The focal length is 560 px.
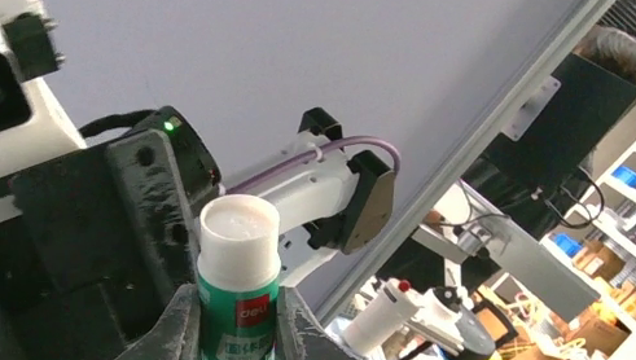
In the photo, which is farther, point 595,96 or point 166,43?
point 595,96

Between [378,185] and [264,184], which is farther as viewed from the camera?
[378,185]

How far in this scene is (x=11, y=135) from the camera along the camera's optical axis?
0.20 m

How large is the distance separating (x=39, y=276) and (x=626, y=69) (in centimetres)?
109.3

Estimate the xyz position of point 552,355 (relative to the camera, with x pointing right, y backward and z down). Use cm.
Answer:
(139.2, -343.9, 105.9)

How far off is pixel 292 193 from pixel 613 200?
4537 millimetres

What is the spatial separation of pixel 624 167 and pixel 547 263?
3.89 m

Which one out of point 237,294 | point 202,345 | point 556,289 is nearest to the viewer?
point 202,345

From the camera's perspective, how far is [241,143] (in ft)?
2.71

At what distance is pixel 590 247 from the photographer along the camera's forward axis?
429.4 cm

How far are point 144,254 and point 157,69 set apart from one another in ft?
1.99

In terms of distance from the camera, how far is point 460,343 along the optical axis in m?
1.52

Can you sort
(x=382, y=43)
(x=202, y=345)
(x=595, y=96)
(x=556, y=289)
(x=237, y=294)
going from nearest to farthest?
(x=202, y=345) < (x=237, y=294) < (x=382, y=43) < (x=595, y=96) < (x=556, y=289)

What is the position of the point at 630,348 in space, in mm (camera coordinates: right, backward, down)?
(1846, -3472, 1017)

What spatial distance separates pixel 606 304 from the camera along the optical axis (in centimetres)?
392.5

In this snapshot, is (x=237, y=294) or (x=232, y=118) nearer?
(x=237, y=294)

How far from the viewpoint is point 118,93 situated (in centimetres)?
76.7

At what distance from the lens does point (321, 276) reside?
96.4 centimetres

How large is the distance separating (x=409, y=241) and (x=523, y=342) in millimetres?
2644

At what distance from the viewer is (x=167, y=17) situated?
74.1 centimetres

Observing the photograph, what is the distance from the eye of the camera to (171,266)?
0.689ft

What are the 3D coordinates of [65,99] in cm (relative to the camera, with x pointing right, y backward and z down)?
(-35.6, -75.8, -11.5)

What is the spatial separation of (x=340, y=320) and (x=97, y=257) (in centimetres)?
104.7
